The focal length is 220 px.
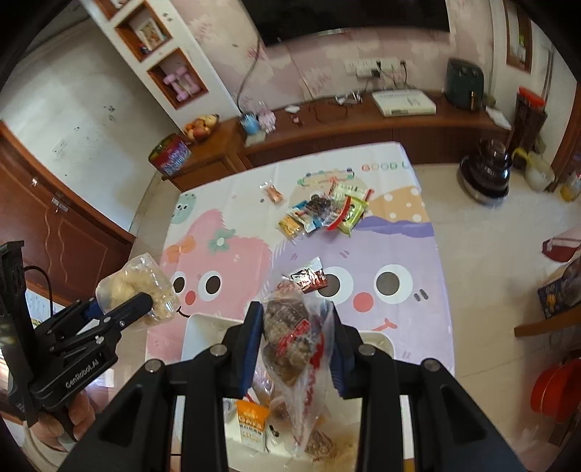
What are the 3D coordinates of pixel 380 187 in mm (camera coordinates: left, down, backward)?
(-181, -126, -413)

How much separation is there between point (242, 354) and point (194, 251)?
0.483 meters

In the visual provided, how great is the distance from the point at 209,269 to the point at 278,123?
107.1 cm

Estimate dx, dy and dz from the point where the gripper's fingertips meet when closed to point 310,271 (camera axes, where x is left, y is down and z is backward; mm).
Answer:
(-32, 0, -251)

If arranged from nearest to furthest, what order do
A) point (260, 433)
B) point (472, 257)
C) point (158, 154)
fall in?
point (260, 433) < point (472, 257) < point (158, 154)

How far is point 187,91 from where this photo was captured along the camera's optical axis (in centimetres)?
105.4

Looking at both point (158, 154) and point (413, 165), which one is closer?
point (158, 154)

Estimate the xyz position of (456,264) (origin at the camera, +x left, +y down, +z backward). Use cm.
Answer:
(-81.2, 6.9, -86.9)

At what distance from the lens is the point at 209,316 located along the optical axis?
0.326m

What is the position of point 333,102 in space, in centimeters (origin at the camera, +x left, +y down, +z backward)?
(-25.9, -89.3, -111.8)

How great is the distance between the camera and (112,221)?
1605 mm

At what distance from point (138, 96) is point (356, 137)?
2560mm

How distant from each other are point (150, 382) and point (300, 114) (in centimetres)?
139.6

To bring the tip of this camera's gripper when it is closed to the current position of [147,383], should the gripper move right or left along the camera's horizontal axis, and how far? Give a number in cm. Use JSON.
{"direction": "left", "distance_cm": 5.4}

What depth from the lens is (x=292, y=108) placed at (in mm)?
1208

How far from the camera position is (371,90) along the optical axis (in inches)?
41.87

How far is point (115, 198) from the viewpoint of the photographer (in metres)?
1.659

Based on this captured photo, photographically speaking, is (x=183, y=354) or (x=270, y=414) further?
(x=183, y=354)

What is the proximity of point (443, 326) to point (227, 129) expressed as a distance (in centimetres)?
135.5

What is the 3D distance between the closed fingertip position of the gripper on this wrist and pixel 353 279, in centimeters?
24.9

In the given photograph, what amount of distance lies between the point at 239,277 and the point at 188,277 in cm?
14.7

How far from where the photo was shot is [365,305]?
331 millimetres

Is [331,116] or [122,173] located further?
[122,173]

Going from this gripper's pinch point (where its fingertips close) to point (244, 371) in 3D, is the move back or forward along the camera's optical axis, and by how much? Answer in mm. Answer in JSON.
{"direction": "back", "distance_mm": 53}

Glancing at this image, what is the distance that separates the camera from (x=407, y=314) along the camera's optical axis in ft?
0.985

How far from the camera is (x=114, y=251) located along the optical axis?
1.732 meters

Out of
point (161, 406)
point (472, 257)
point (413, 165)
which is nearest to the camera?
point (161, 406)
